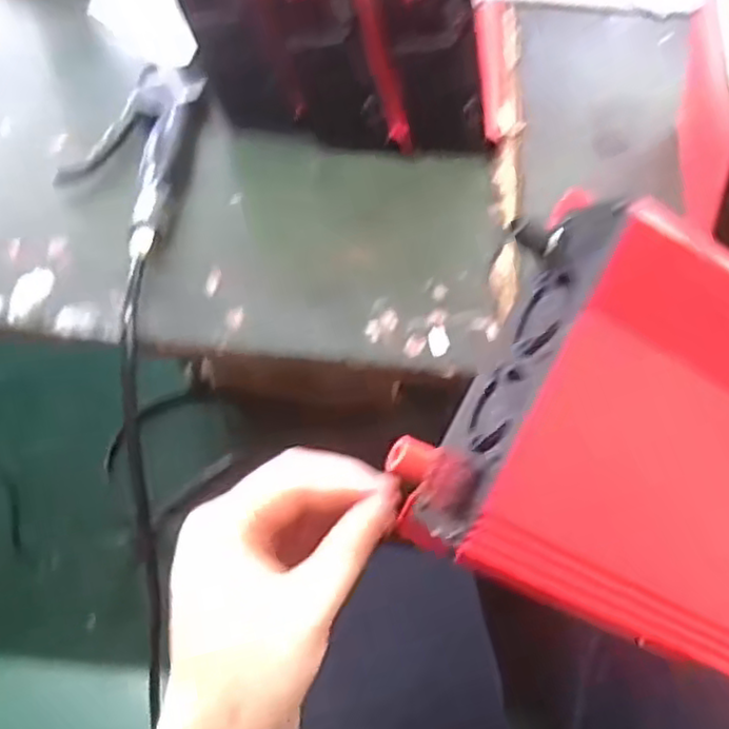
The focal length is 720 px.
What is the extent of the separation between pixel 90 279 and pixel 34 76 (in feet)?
0.714

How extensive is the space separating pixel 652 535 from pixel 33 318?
37.5 cm

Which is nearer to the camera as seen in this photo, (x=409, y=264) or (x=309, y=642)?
(x=309, y=642)

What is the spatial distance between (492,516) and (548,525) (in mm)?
22

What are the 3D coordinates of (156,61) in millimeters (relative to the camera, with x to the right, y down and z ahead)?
(-162, -236, 560)

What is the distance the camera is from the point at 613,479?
26.6 centimetres

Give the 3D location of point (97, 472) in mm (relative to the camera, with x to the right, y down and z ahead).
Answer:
(-424, 171, 1141)

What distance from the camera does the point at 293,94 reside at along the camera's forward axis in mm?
495

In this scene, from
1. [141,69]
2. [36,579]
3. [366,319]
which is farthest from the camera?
[36,579]

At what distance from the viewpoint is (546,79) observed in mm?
584

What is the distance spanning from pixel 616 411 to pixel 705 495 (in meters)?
0.051

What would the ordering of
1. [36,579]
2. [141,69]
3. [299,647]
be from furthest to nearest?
1. [36,579]
2. [141,69]
3. [299,647]

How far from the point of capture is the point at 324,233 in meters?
0.487

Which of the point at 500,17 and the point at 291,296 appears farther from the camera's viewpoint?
the point at 500,17

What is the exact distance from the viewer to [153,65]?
554mm

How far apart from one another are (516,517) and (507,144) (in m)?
0.361

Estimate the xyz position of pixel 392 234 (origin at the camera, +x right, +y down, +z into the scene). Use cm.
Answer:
(1.9, -8.8, 48.8)

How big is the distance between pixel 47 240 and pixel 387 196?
0.754ft

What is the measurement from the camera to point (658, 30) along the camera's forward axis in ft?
2.071

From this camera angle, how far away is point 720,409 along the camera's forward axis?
0.273 metres

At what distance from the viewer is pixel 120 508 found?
3.802ft

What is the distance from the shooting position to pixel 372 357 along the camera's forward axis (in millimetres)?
443

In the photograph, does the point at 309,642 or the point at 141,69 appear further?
the point at 141,69
